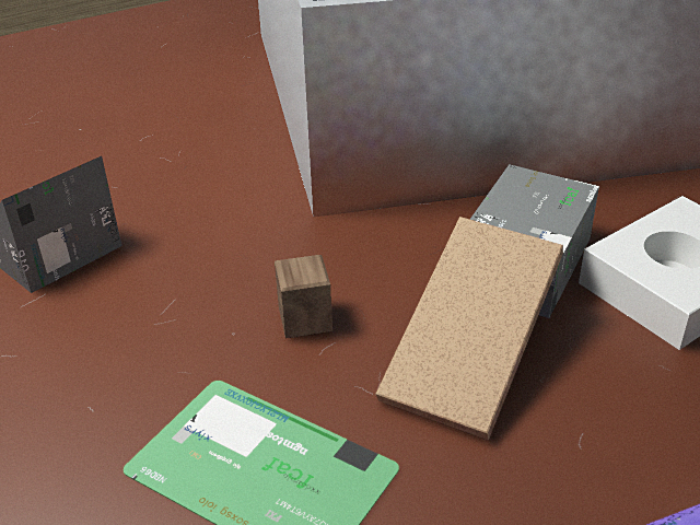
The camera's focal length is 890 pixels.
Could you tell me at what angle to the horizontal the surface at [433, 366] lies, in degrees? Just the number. 22
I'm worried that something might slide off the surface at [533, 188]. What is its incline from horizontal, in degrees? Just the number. 0
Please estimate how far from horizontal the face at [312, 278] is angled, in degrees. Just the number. 2
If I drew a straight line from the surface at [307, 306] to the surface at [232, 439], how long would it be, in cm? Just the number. 6.4
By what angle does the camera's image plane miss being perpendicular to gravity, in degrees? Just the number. 52
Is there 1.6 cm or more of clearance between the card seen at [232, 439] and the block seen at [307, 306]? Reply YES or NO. YES
